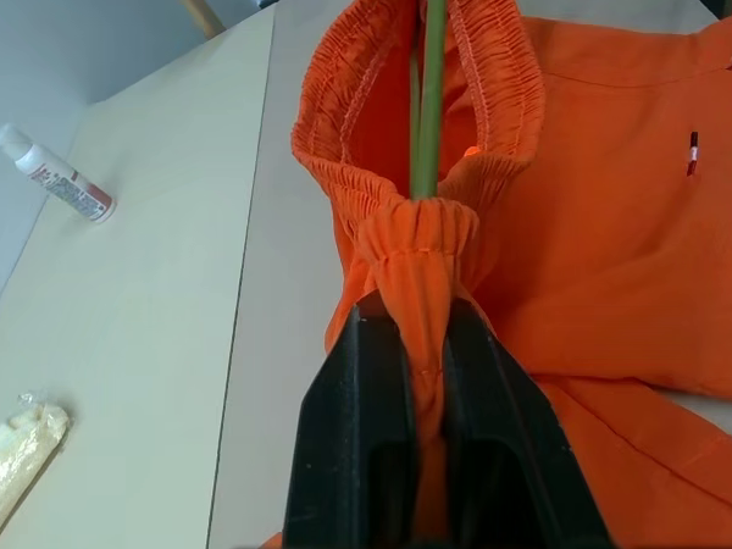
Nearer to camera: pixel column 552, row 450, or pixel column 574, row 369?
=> Pixel column 552, row 450
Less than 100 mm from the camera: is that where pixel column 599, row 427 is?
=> Nope
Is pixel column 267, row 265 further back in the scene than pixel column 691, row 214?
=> Yep
